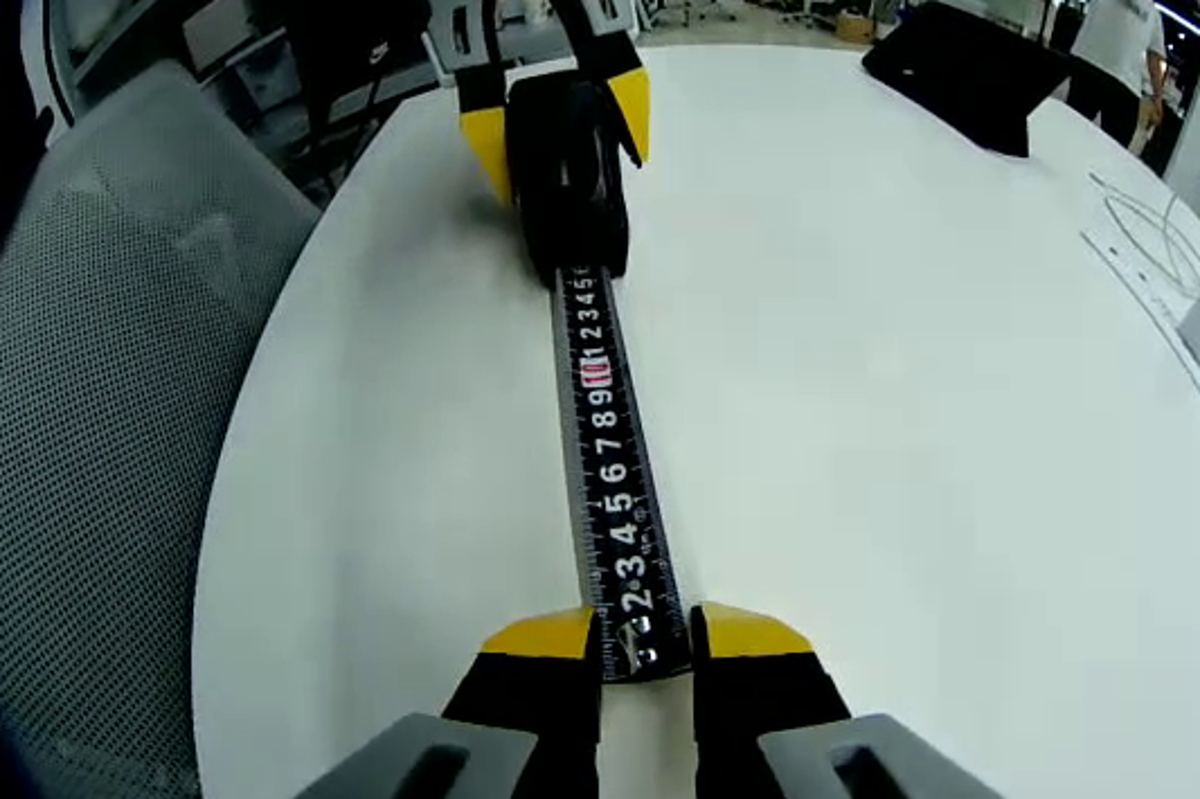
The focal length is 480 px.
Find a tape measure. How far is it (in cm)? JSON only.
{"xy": [631, 593], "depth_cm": 12.2}
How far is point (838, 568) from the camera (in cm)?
13.1
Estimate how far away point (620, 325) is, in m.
0.19
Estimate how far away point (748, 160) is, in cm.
28.1
